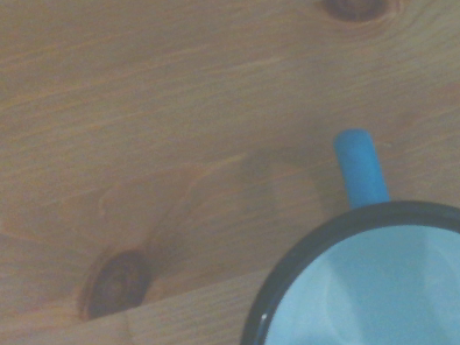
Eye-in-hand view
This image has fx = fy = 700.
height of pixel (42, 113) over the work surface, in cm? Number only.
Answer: 0.0
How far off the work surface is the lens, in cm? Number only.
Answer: 26.3
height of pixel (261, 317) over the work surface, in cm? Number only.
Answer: 8.0
